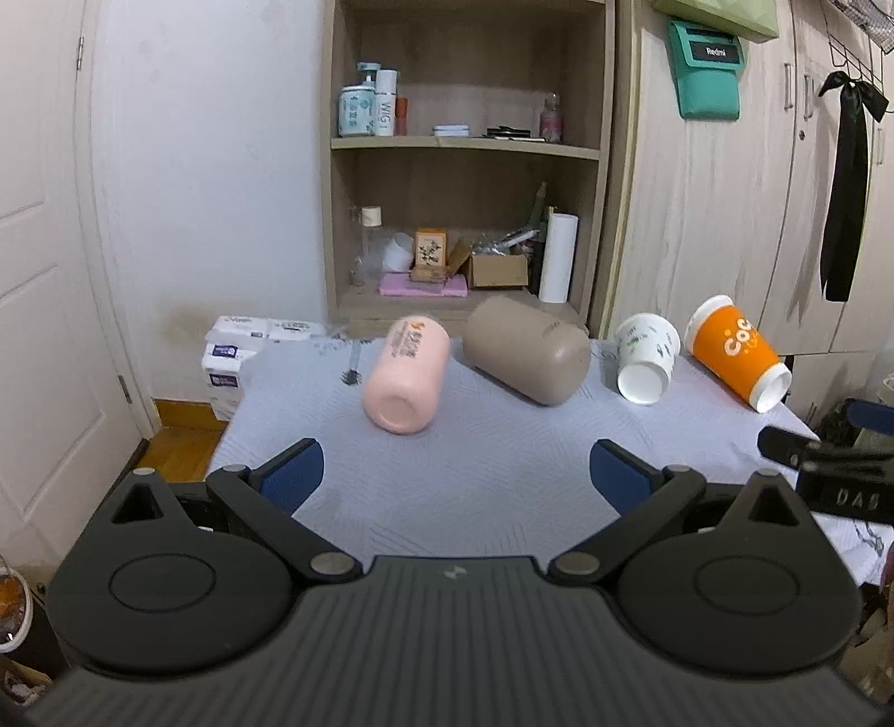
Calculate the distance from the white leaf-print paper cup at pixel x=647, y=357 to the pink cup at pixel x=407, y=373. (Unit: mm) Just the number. 221
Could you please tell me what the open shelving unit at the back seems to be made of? Wood or wood-effect board
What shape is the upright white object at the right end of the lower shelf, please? A tall cylinder
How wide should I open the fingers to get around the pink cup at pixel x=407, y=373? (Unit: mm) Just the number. 56
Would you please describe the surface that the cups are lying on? The cups are lying on a table covered with a pale, bluish-grey cloth.
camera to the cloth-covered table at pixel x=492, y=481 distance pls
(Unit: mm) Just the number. 287
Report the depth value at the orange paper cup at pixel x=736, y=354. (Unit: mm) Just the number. 382
